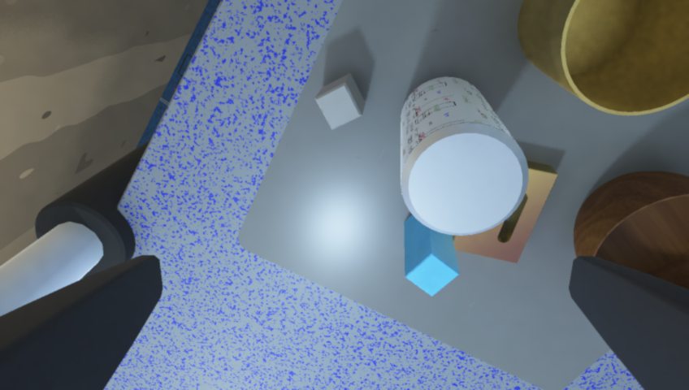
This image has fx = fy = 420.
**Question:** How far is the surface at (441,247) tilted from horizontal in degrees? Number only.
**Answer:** 90

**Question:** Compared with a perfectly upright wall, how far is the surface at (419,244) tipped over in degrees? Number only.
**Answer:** 0

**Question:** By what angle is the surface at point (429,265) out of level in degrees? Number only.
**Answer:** 0

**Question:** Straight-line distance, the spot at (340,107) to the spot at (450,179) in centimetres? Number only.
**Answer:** 11.1

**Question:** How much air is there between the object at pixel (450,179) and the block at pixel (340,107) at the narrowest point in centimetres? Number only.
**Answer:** 2.9

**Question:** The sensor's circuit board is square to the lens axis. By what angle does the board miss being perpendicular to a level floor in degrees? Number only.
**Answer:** 62

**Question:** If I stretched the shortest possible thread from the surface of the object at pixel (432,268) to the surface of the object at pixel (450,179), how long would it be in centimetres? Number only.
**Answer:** 4.0

